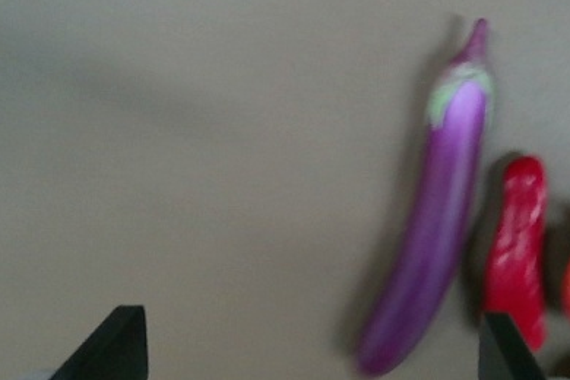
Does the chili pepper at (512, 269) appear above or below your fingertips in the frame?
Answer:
above
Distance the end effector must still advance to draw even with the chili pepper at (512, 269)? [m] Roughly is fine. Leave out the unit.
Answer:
0.20
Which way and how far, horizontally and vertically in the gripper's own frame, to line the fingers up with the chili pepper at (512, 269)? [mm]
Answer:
114 to the right, 45 down
